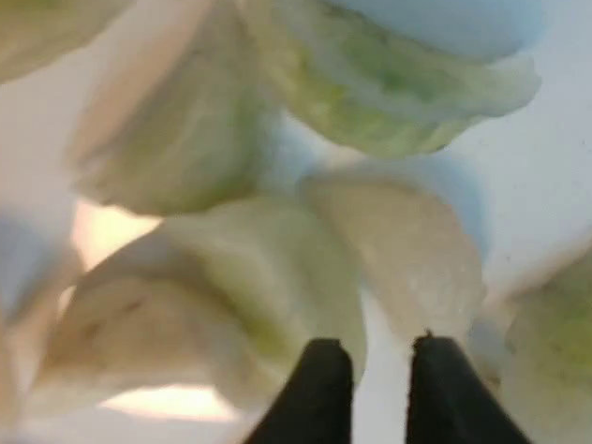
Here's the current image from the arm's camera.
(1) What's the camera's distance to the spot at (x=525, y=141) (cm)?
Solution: 17.4
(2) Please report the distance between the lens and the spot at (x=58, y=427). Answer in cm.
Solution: 20.1
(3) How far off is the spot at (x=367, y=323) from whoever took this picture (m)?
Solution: 0.188
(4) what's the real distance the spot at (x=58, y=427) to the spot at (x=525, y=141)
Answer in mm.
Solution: 123
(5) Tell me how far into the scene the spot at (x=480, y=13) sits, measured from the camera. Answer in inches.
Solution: 6.2
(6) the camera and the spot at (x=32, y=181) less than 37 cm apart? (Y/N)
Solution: Y
